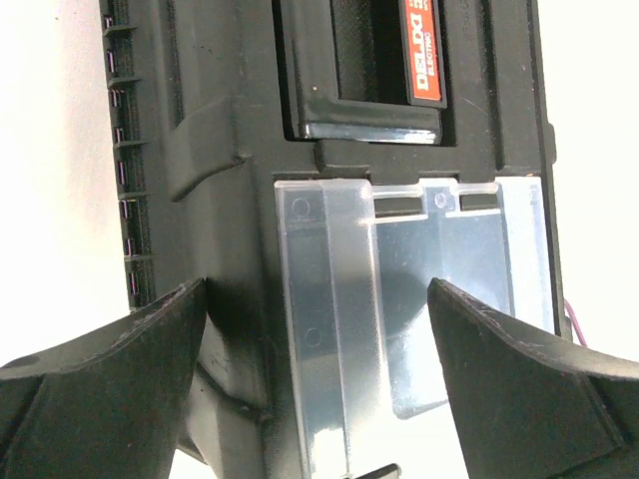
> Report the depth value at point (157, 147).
Around 21.6 cm.
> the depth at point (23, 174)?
Around 27.2 cm.
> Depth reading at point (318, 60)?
Around 16.1 cm.
